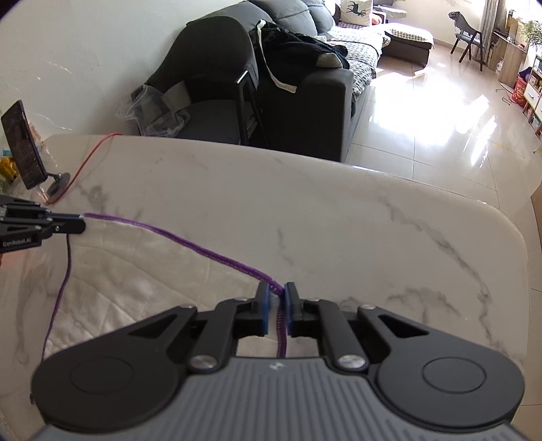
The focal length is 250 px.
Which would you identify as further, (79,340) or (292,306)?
(79,340)

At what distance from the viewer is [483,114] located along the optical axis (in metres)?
1.594

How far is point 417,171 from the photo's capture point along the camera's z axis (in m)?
1.259

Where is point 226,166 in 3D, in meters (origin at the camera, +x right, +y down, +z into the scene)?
(-0.068, -0.076, 0.310)

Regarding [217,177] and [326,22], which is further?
[326,22]

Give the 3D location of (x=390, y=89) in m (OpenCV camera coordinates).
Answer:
(0.958, -1.183, 1.795)

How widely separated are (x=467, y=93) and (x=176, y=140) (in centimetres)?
286.2

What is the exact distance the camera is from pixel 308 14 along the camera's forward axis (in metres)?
1.495

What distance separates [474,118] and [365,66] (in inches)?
46.85

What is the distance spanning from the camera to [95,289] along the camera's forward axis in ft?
0.762

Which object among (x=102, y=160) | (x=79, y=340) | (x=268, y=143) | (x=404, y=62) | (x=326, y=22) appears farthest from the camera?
(x=404, y=62)

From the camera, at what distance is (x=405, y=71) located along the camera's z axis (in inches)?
79.43

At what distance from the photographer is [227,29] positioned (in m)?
0.728

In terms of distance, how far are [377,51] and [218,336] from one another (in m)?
2.234

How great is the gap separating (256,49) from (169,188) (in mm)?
833

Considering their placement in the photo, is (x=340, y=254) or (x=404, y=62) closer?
(x=340, y=254)

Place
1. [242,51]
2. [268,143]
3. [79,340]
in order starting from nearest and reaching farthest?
1. [79,340]
2. [242,51]
3. [268,143]

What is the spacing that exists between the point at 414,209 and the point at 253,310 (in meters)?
0.217

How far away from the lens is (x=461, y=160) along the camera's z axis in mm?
1287

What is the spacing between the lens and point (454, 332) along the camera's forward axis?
0.169 meters

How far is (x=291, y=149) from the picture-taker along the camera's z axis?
1.112 m

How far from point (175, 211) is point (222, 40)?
2.782ft

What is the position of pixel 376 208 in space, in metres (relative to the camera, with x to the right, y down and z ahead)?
(0.102, -0.019, 0.250)
